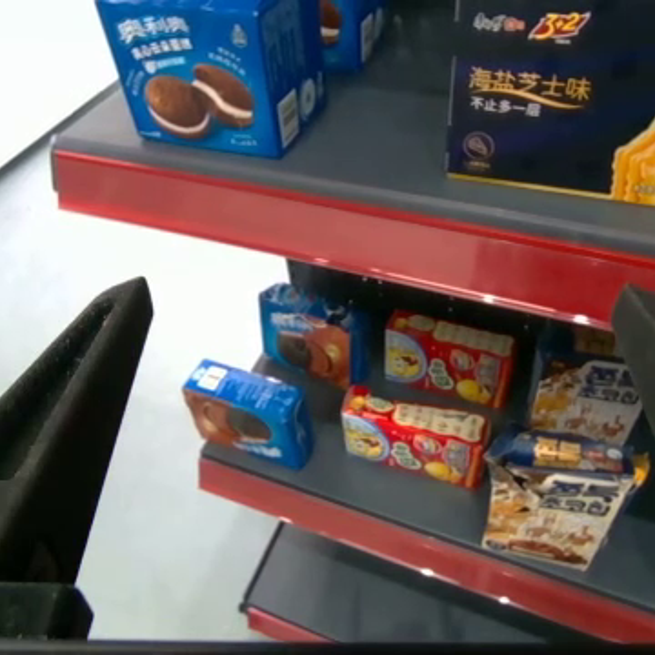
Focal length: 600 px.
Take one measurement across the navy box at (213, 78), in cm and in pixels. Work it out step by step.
True size ~ 12.4 cm
Edge pixels: (120, 78), (322, 78)
Apparent size = 322 - 120 = 202 px
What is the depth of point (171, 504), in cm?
113.8
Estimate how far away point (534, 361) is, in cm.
64.4
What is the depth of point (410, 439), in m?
0.601
